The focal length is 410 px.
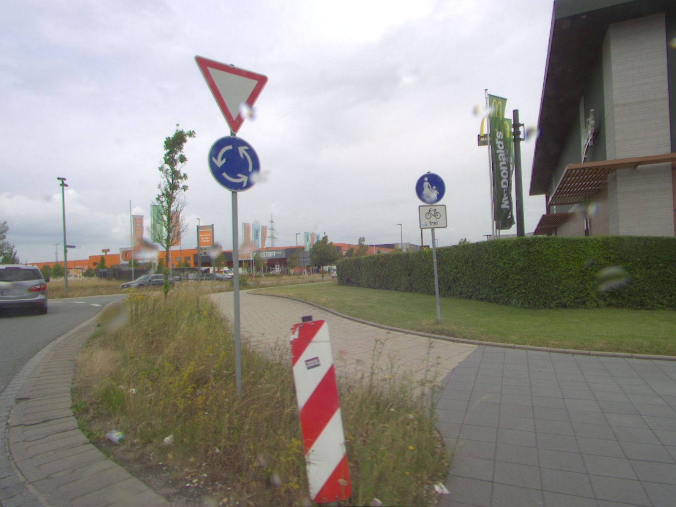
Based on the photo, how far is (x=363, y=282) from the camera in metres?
21.1

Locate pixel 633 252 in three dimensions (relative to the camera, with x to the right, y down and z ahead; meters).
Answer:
(6.38, -0.02, 8.63)

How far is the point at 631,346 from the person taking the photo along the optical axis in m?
5.68

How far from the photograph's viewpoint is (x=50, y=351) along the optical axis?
731 centimetres

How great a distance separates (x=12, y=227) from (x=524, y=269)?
52.3 meters

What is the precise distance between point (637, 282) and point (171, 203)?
45.4ft

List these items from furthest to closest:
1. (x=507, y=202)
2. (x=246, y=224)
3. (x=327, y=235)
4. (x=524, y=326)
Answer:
1. (x=246, y=224)
2. (x=327, y=235)
3. (x=507, y=202)
4. (x=524, y=326)

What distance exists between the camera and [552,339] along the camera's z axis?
6321 millimetres

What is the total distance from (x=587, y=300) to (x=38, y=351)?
11017mm

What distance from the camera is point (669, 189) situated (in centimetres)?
1306

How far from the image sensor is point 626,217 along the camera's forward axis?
13.5 metres

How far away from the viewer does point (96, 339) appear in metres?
8.33

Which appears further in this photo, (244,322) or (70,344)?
(244,322)

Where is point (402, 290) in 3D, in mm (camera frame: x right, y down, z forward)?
(2640, 1466, 16683)

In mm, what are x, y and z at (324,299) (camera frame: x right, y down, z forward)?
(-446, 1521, 14341)

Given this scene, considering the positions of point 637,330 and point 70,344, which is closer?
point 637,330

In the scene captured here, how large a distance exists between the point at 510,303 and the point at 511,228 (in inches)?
787

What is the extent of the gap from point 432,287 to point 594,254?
589 cm

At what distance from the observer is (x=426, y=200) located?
8022 millimetres

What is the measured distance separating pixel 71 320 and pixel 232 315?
4193 millimetres

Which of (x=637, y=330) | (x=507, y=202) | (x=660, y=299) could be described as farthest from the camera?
(x=507, y=202)

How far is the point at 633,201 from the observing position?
1346 centimetres

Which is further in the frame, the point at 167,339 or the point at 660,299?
the point at 660,299
